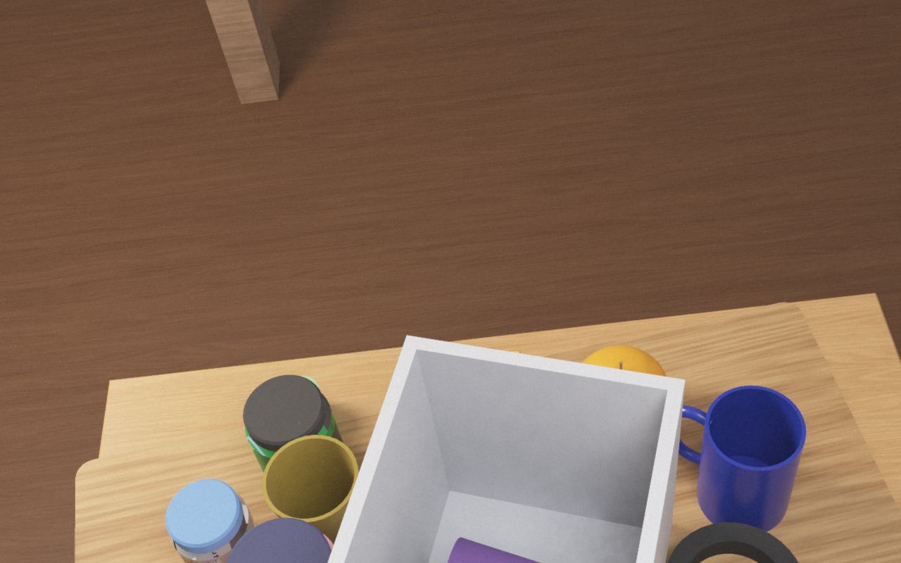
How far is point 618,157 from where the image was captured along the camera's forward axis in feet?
7.664

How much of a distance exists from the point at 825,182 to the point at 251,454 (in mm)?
1531

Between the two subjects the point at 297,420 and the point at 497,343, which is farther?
the point at 497,343

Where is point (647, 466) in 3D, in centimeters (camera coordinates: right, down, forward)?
(14.9, 14.1, 88.0)

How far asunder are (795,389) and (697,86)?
1.508 metres

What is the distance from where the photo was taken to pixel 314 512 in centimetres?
98.9

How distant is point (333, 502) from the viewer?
0.990m

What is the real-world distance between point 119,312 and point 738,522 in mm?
1568

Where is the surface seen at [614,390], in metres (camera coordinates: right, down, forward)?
(0.114, 0.076, 0.807)

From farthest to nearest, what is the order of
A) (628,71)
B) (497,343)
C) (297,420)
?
(628,71), (497,343), (297,420)

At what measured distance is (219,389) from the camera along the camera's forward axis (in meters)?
1.099

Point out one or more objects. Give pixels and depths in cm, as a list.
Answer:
- cup (311, 482): 96.4 cm
- mug (750, 441): 97.0 cm

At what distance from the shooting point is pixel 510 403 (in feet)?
2.816

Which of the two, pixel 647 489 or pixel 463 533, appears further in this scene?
pixel 463 533

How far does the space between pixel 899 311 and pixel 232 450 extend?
139.8 centimetres

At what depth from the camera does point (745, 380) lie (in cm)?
104.1

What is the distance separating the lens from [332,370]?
109.8cm

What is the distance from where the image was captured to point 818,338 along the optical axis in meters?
1.061
